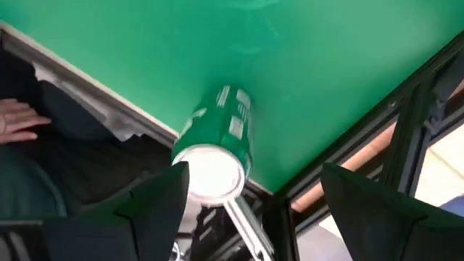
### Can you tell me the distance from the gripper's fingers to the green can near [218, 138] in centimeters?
roughly 6 centimeters

